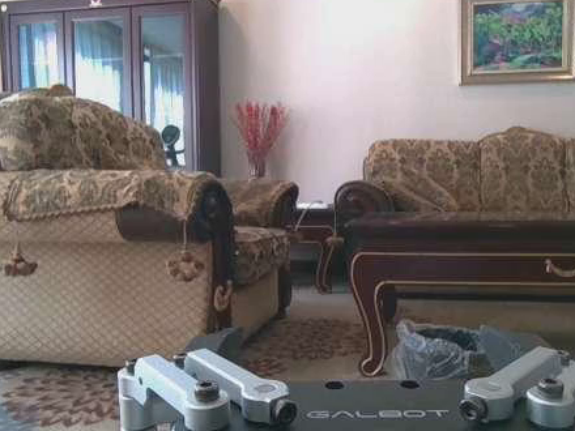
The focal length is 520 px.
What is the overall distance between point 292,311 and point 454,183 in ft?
4.592

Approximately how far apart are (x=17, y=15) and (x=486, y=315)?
3.781 meters

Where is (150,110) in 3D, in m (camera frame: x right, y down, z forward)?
(-0.942, -0.732, 3.680)

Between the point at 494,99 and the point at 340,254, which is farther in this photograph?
the point at 494,99

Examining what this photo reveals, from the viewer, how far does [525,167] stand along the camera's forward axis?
3.126m

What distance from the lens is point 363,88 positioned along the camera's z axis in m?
3.662

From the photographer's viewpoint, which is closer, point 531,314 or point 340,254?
point 531,314

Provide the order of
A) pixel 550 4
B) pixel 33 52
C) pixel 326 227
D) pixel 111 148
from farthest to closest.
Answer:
1. pixel 33 52
2. pixel 550 4
3. pixel 326 227
4. pixel 111 148

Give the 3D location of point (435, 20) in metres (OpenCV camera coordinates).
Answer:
(1.039, -1.369, 3.520)

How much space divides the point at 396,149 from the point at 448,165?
35.6 cm

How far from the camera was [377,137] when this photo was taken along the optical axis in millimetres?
3651

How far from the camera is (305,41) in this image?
12.322 ft

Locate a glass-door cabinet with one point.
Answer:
(110,69)

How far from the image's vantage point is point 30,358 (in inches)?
68.76

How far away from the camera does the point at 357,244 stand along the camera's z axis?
1.639 m

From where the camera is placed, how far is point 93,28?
3.741m

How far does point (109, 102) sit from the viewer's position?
11.915 feet

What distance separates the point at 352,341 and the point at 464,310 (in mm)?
776
